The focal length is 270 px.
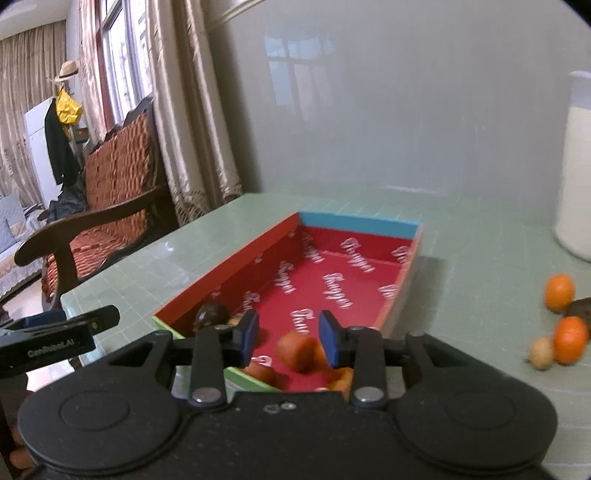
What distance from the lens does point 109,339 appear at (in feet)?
0.87

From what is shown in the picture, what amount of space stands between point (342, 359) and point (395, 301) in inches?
4.69

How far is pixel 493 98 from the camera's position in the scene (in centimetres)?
30.9

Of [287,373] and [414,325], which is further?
[414,325]

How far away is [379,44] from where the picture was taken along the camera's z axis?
0.39 meters

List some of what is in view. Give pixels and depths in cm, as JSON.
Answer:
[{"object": "grey wall", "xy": [296, 85], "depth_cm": 54.5}, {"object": "orange fruit", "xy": [298, 350], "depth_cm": 20.0}]

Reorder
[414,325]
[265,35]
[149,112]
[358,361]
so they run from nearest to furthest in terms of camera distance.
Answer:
[358,361], [414,325], [265,35], [149,112]

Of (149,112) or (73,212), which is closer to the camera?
(149,112)

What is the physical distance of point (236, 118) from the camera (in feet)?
2.31

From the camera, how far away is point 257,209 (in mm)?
595

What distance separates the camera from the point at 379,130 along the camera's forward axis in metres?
0.48

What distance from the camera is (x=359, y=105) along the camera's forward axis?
1.582 ft

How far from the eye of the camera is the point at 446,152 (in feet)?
1.36

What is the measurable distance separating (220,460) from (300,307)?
0.810 feet

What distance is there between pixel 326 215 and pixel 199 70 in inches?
22.83

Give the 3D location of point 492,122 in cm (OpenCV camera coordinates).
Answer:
(34.4, -22.1, 33.2)

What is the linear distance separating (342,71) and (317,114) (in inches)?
4.60

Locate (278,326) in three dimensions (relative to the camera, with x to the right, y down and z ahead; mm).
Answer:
(-11, 72, 261)
